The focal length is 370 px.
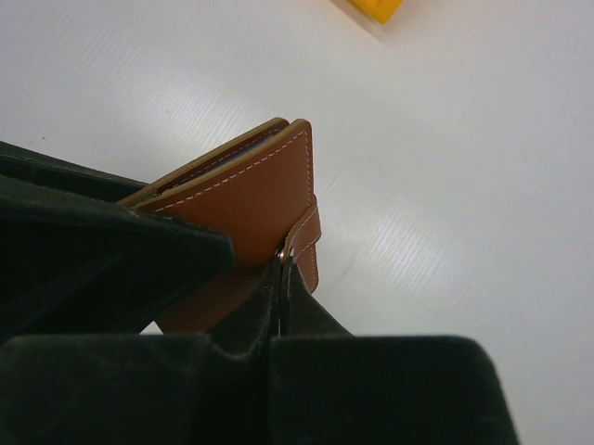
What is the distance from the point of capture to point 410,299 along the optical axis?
0.374 m

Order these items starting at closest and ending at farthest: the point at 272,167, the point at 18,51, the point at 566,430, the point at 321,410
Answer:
the point at 321,410 → the point at 272,167 → the point at 18,51 → the point at 566,430

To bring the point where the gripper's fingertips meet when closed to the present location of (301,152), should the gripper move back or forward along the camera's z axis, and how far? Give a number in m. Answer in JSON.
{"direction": "back", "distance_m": 0.022}

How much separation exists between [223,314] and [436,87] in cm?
33.5

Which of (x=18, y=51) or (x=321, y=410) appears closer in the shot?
(x=321, y=410)

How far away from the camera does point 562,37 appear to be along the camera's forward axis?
1.255 ft

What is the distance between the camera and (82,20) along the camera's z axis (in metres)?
0.336

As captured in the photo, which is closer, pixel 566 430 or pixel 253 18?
pixel 253 18

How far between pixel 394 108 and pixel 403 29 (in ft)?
0.267

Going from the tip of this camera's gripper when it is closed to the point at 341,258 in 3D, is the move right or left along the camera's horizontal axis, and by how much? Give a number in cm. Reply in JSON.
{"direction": "right", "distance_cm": 4.8}

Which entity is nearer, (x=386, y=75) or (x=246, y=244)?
(x=246, y=244)

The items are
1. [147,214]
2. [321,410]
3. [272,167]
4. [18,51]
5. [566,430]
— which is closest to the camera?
[321,410]

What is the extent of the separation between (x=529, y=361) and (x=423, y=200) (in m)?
0.212

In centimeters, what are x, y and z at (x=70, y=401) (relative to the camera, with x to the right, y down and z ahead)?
(-1.9, 1.5, 3.1)

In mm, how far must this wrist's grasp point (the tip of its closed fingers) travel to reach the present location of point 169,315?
47

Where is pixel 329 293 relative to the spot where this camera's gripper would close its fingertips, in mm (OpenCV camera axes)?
(36, 49, 217)

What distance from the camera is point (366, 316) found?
37.1 centimetres

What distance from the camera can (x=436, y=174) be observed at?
0.374 meters

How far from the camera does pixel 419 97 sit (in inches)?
14.55

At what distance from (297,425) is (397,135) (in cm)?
36.9

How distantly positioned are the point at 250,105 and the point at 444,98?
0.650 ft

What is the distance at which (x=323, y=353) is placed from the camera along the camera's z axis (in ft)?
0.109

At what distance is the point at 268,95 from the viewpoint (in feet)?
1.164

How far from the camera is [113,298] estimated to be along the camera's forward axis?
9.7 cm

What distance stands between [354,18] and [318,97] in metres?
0.088

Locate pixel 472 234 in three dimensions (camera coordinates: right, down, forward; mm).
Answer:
(181, 10, 379)

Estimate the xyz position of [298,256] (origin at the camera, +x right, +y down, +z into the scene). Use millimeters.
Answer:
(-1, 14, 157)
